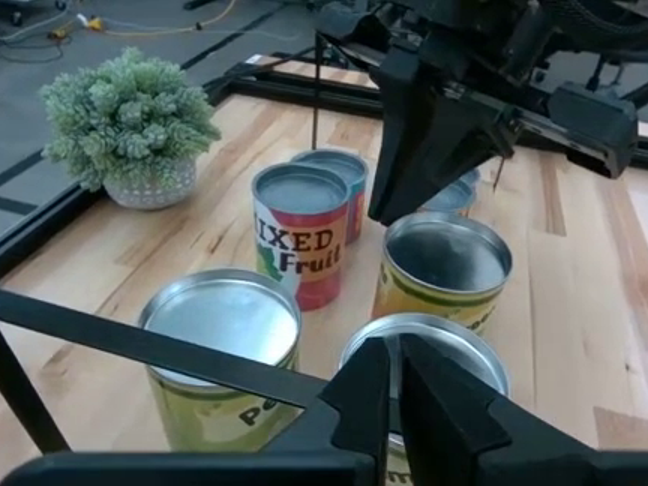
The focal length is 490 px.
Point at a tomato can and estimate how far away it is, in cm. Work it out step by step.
Pixel: (446, 264)
Edges: (383, 260), (506, 280)
Size in pixels = sqrt((506 - 383)^2 + (280 - 260)^2) = 125 px
Real size: about 6.4 cm
Depth = focal length * real size / size in pixels = 490 * 6.4 / 125 = 25.1 cm
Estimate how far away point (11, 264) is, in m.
0.42
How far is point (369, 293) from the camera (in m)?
0.38
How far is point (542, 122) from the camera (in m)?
0.22
